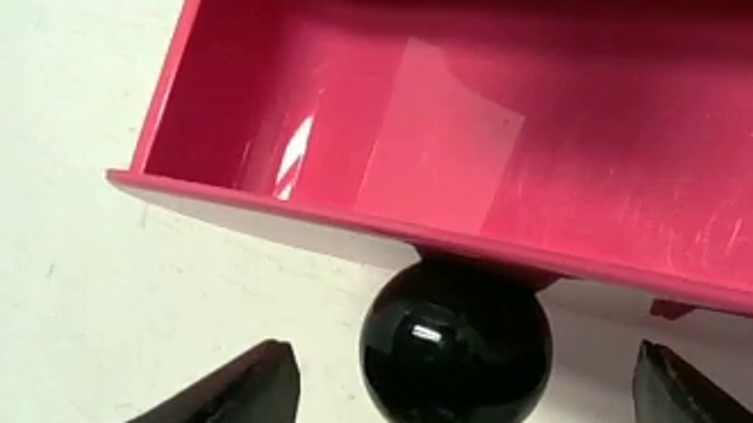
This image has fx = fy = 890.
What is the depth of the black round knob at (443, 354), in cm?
13.9
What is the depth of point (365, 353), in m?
0.140
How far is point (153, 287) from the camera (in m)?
0.344
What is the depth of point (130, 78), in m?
0.390
